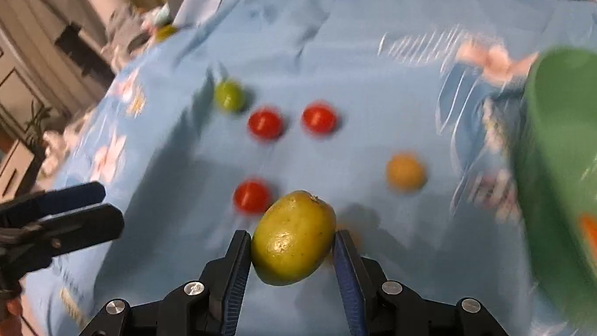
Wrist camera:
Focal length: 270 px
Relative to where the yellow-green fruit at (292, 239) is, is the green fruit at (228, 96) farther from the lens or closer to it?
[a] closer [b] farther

b

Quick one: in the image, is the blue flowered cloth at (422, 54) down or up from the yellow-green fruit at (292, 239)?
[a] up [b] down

a

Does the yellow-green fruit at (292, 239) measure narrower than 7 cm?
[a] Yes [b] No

a

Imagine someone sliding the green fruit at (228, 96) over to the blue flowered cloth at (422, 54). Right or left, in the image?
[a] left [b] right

b

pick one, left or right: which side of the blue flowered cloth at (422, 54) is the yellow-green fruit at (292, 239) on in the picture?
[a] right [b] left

b

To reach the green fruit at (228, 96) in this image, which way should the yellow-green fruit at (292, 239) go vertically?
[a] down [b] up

b

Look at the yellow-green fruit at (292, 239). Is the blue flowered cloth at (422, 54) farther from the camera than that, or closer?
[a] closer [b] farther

b

